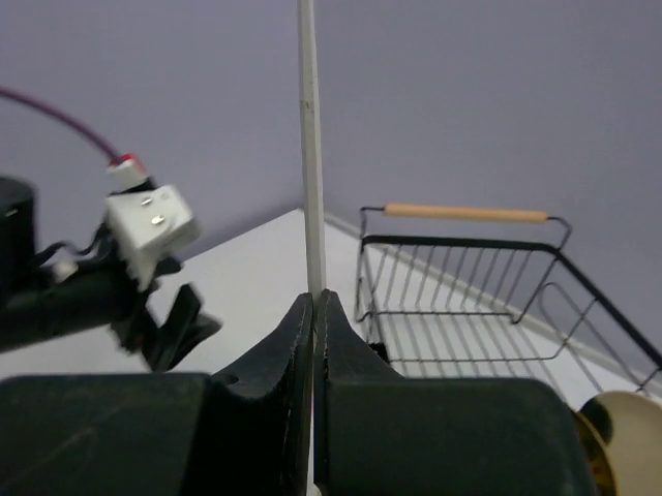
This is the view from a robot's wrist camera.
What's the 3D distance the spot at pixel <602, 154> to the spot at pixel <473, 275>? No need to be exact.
26 cm.

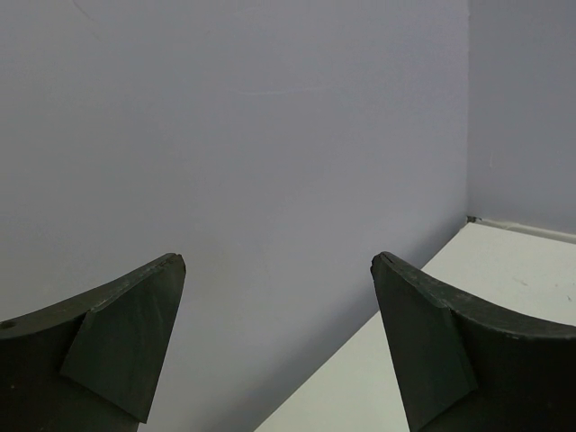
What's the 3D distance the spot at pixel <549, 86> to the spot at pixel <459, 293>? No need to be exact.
55 cm.

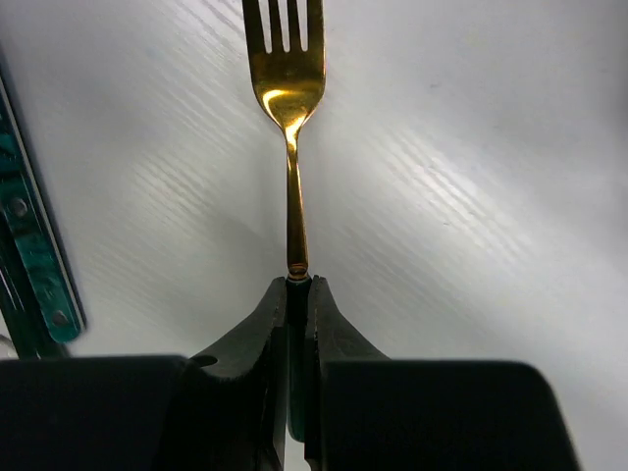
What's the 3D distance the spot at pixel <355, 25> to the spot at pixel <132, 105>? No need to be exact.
9 cm.

